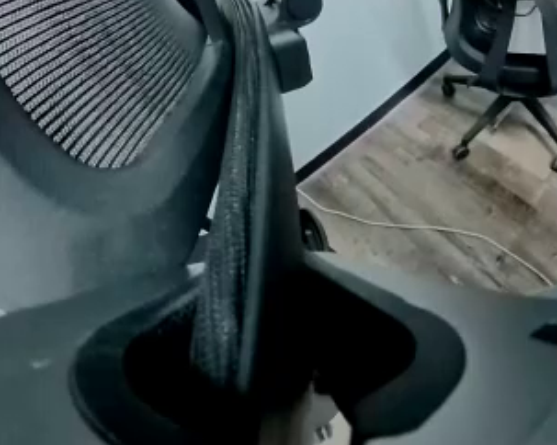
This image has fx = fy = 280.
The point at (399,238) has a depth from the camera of 0.970 metres.
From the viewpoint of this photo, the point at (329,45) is 0.860 metres away.
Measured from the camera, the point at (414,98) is 1.151 metres away.
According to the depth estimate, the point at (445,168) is 0.978 metres from the camera.
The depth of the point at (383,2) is 0.810 metres.
